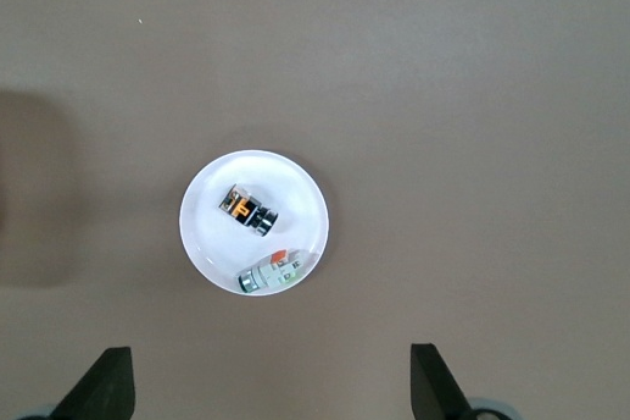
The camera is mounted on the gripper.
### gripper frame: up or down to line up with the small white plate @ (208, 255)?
It's down.

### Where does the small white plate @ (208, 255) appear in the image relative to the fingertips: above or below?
In the image, the small white plate @ (208, 255) is above the fingertips.

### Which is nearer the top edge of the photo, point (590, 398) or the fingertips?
The fingertips are nearer the top of the photo than point (590, 398).

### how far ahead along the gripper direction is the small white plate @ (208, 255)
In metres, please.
Roughly 0.428 meters.

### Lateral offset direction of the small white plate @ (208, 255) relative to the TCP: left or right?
Hmm, left.

